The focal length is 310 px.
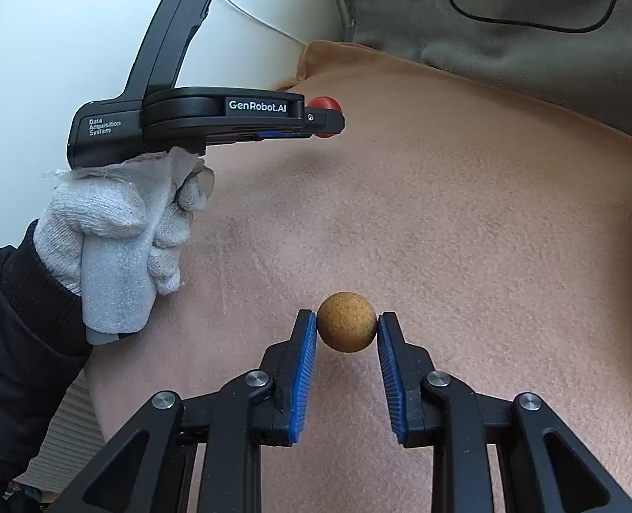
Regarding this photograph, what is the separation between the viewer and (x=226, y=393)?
7.5cm

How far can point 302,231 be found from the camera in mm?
204

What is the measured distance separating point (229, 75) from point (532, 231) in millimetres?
353

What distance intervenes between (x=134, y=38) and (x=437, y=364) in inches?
14.70

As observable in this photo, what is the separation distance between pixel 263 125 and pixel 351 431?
0.150 metres

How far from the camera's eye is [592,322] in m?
0.108

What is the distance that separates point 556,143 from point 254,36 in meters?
0.348

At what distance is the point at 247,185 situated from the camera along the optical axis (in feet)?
0.829

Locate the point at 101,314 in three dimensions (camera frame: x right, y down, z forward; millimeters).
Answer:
(-127, 35, 146)

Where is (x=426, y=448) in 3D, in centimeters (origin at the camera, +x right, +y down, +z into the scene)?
(4.5, 8.3, 10.6)

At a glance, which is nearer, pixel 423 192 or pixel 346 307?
pixel 346 307

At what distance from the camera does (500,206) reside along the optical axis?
0.168m

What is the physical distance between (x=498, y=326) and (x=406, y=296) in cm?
5.1

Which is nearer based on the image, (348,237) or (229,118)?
(229,118)

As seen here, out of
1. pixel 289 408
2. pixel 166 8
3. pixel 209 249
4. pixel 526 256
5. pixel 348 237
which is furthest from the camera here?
pixel 209 249

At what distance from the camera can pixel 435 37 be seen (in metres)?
0.259

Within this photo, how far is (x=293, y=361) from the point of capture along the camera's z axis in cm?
9.0

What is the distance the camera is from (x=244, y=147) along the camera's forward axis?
298 millimetres

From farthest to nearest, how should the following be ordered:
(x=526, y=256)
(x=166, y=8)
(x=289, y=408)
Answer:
(x=526, y=256) > (x=166, y=8) > (x=289, y=408)

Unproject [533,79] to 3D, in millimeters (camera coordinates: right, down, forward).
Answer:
(187, -155, 185)

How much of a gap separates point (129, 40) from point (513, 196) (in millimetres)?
371

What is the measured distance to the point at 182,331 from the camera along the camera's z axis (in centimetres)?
18.1

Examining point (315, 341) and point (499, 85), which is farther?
point (499, 85)
